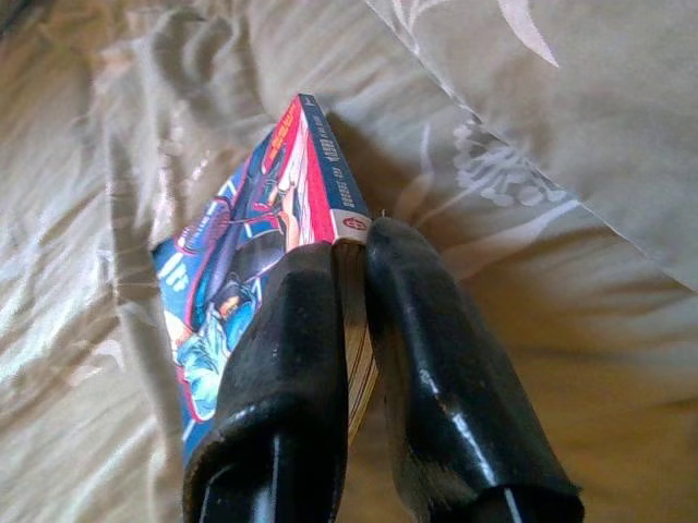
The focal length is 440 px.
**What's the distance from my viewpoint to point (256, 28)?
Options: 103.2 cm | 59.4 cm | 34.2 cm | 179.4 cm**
34.2 cm

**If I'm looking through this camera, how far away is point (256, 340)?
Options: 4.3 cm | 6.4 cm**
6.4 cm

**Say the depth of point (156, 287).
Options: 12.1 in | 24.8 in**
12.1 in

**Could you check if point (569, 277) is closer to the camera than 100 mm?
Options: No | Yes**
No

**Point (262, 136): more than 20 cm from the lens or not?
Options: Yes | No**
Yes

